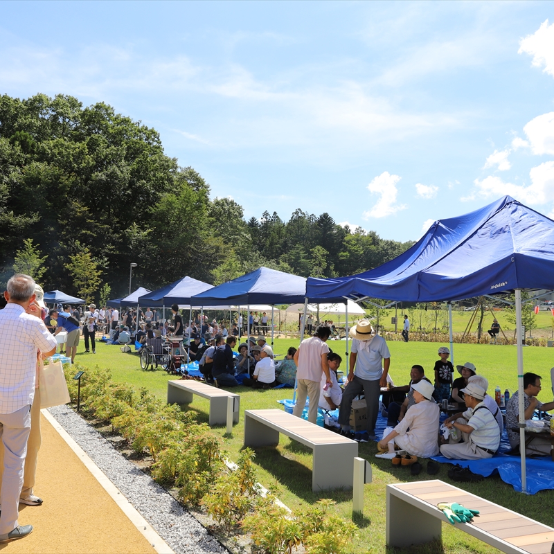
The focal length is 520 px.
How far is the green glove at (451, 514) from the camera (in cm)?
363.7
